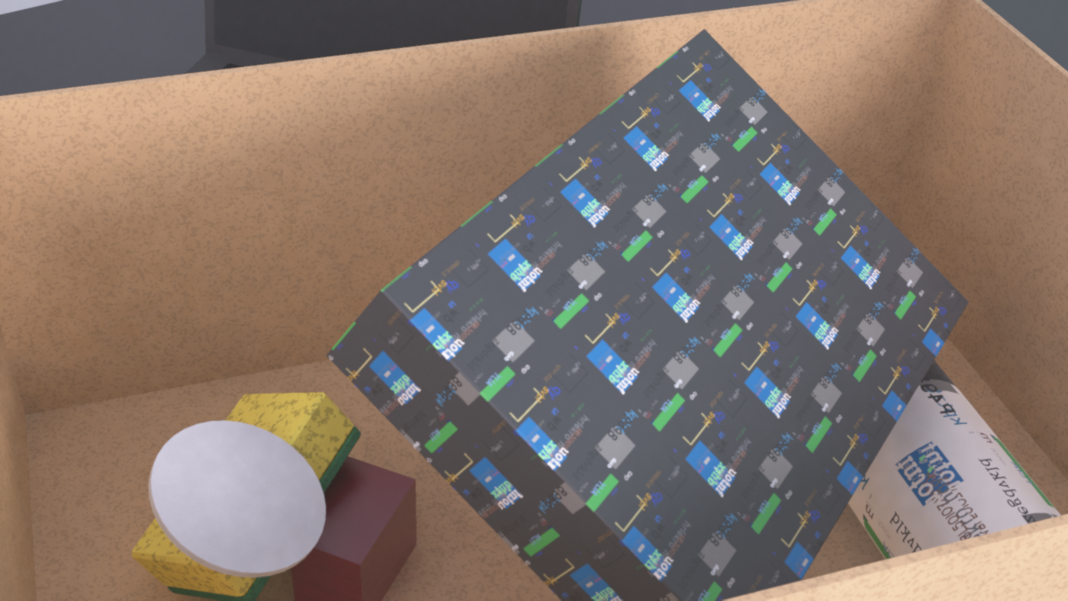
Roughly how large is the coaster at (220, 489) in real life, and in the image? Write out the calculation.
Actual size ≈ 8.5 cm
Edges: (158, 455), (316, 543)
Apparent size = √((316 - 158)² + (543 - 455)²) = 181 px
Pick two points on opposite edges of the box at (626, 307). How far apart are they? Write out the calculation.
Actual size ≈ 20.5 cm
Edges: (509, 185), (835, 524)
Apparent size = √((835 - 509)² + (524 - 185)²) = 470 px
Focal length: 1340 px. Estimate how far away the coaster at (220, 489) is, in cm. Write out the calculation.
Distance from the camera = focal length × actual size / apparent size = 1340 × 8.5 / 181 = 62.9 cm
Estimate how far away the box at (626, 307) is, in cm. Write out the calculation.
Distance from the camera = focal length × actual size / apparent size = 1340 × 20.5 / 470 = 58.4 cm
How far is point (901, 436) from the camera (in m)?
0.718
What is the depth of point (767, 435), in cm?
59.0
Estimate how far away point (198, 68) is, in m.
1.115
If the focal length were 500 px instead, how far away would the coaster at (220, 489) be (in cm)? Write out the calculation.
Distance from the camera = focal length × actual size / apparent size = 500 × 8.5 / 181 = 23.5 cm
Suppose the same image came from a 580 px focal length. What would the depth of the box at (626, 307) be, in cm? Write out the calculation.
Distance from the camera = focal length × actual size / apparent size = 580 × 20.5 / 470 = 25.3 cm
